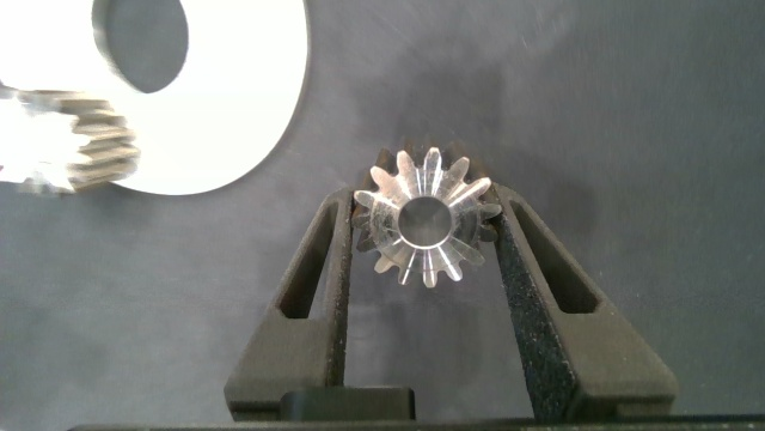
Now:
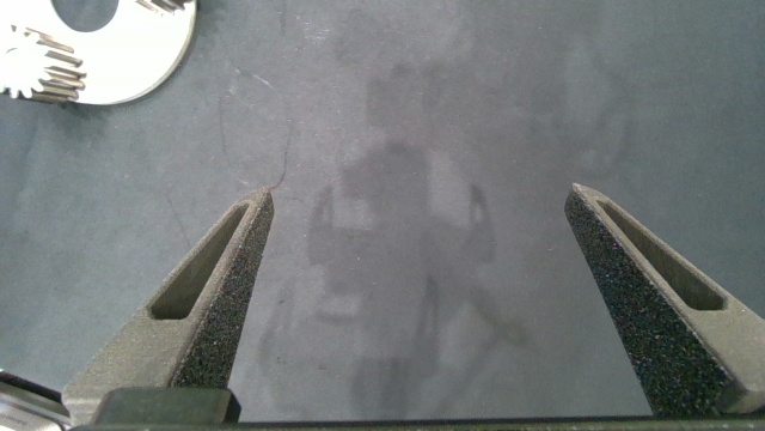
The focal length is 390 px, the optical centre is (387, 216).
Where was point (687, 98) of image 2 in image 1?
out of view
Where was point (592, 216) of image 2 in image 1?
on the gripper
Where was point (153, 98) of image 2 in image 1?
[221, 196]
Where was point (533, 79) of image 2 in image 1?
out of view
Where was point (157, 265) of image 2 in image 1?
[196, 383]
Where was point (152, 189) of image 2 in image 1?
[203, 303]
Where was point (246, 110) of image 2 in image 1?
hidden
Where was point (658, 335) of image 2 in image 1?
on the gripper
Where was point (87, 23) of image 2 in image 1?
[147, 78]
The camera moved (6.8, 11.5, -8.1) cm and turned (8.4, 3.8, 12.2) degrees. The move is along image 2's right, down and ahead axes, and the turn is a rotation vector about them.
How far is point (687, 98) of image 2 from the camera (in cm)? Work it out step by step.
In image 1: out of view, so can't triangulate
Depth ≈ 25.5 cm
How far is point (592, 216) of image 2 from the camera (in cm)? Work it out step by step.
In image 1: it moves with the camera, so can't triangulate
Depth ≈ 11.0 cm
